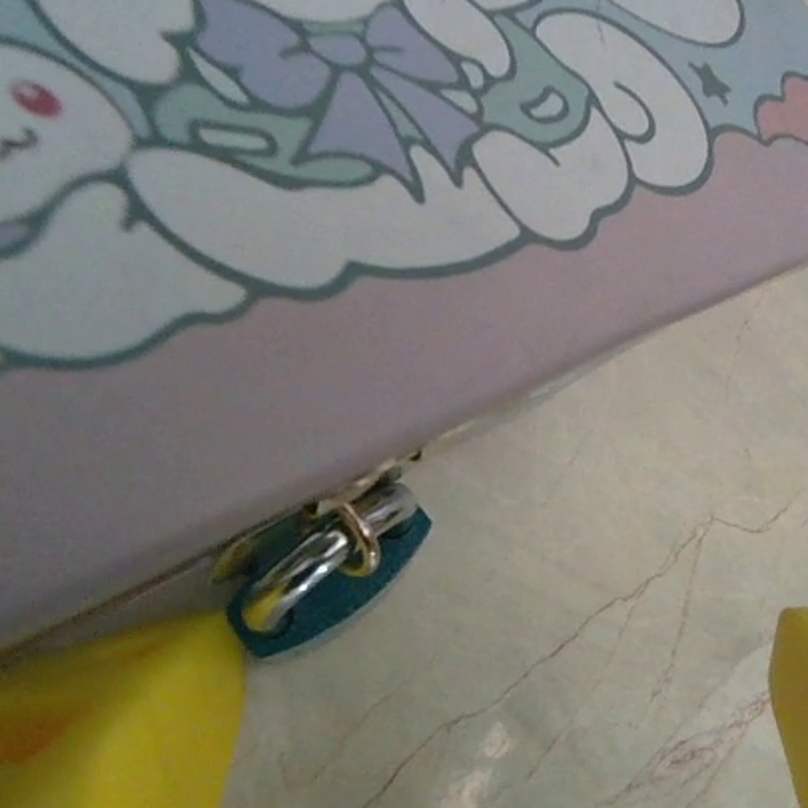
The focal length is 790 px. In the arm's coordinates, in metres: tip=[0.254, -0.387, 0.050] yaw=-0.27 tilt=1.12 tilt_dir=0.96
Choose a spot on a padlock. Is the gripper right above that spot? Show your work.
Padlock: pixel (328, 573)
Going straight down, the gripper lands at: (388, 687)
Error right in the image ~ -0.016 m
Error up in the image ~ 0.010 m
Image right, in the arm's axes = (cos(yaw), sin(yaw)) = (cos(-0.27), sin(-0.27)) = (0.964, -0.267)
Image up, in the arm's axes = (-sin(yaw), cos(yaw)) = (0.267, 0.964)
Move = error right * image right + error up * image up = -0.016 * (0.964, -0.267) + 0.010 * (0.267, 0.964) = (-0.013, 0.014) m
Target = tip + move = (0.254, -0.387) + (-0.013, 0.014) = (0.241, -0.373) m
Length of the move = sqrt((-0.013)**2 + 0.014**2) = 0.019 m
Lined up (within 0.02 m)? 0.019 < 0.02, so yes
